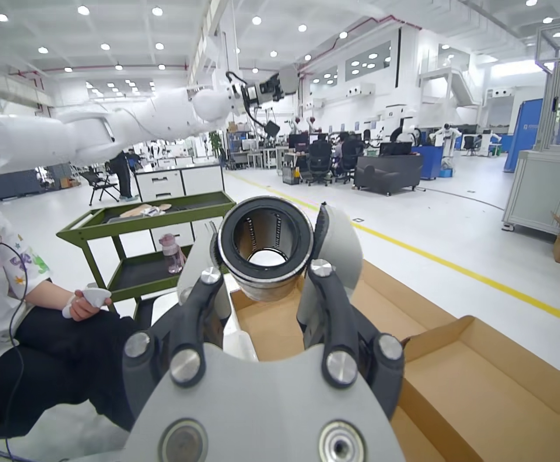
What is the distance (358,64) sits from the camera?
5.73m

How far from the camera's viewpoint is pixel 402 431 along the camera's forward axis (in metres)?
0.30

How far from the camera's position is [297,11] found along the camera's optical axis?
4201 millimetres

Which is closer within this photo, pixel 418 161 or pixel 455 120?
pixel 418 161

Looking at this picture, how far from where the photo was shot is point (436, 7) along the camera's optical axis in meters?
3.27

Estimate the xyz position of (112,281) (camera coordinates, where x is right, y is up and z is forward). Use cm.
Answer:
(-76.8, -28.9, 98.6)

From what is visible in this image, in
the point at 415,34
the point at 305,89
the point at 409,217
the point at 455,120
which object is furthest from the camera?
the point at 305,89

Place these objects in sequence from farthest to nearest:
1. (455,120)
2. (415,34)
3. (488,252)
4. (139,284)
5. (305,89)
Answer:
(305,89), (455,120), (415,34), (488,252), (139,284)

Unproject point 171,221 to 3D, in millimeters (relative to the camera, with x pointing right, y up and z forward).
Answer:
(-429, 2, 893)

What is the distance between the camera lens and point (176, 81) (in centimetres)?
652.3

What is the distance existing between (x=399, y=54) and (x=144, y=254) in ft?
22.18

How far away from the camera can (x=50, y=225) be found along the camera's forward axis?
294.6 centimetres

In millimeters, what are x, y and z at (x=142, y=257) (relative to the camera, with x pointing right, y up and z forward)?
(-767, -207, 1230)

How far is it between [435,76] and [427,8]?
156.1 cm

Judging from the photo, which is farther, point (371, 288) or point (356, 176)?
point (356, 176)

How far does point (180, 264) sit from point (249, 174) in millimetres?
5103

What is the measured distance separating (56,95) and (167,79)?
3198 millimetres

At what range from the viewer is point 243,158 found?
6.46 metres

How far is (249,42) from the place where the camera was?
536.8cm

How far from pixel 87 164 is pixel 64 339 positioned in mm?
456

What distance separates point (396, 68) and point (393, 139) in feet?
9.93

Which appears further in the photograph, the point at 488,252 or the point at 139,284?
the point at 488,252

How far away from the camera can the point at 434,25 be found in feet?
12.52
